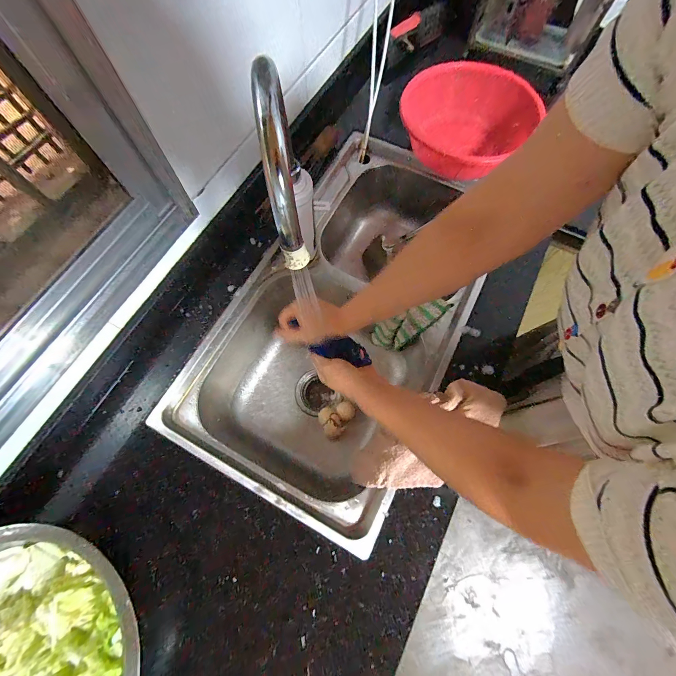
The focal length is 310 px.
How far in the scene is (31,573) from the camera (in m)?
0.379

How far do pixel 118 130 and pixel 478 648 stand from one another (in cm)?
157.1

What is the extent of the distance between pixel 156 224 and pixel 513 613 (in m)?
1.482

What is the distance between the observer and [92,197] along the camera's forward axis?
528 mm

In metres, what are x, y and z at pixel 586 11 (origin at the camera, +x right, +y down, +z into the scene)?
(0.516, -0.680, 0.640)

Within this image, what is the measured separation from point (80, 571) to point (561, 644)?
1.386 metres

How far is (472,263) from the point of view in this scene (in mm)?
360

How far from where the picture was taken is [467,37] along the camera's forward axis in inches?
29.97

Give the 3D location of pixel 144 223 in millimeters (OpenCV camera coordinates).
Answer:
(-283, -168, 450)

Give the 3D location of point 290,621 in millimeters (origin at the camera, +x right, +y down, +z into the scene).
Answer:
(-62, 373, 405)

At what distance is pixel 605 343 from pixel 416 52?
0.914 m

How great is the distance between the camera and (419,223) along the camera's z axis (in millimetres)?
794

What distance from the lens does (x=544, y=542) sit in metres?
0.261

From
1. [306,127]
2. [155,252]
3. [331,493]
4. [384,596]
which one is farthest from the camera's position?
[306,127]

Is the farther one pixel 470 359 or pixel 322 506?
pixel 470 359

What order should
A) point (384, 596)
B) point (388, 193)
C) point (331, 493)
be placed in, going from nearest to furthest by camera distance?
point (384, 596) < point (331, 493) < point (388, 193)

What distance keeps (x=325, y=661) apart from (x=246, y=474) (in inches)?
9.76

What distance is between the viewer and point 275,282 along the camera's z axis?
598mm

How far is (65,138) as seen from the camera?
0.443m

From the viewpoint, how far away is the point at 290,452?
634 mm

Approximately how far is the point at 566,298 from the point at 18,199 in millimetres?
749

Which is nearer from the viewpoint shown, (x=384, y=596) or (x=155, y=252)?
(x=384, y=596)
